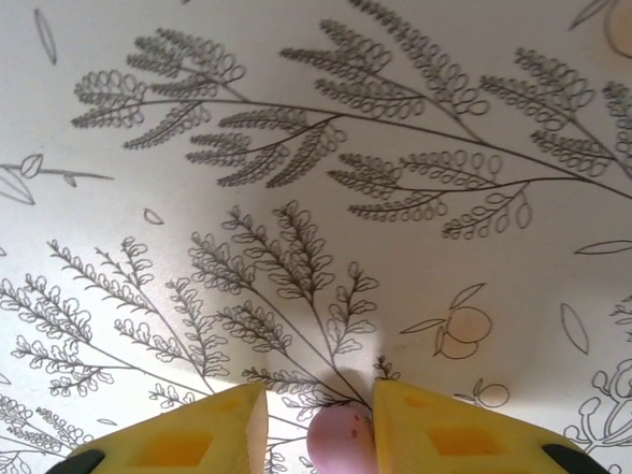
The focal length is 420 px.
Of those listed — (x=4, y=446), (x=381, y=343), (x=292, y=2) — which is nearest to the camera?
(x=292, y=2)

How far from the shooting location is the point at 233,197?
0.081 meters

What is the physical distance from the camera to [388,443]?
0.077 m

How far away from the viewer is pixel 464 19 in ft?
0.220

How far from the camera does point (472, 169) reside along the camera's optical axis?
0.249 ft

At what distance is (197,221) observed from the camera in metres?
0.084

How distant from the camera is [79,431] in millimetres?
109

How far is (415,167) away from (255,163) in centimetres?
3.0

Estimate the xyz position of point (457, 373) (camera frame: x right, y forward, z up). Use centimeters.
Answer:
(3.2, 9.3, -3.0)

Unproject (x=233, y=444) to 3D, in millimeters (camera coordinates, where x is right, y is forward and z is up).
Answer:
(-13, 65, -32)

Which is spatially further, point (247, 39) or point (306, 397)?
point (306, 397)

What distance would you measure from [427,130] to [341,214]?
0.071 ft

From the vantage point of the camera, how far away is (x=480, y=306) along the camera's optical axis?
8.6cm

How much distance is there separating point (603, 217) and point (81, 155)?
10.0 cm

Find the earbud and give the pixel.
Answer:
(342, 453)

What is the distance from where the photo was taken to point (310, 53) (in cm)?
7.1

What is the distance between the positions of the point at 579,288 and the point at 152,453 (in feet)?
0.277

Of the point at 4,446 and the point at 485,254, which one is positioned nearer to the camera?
the point at 485,254
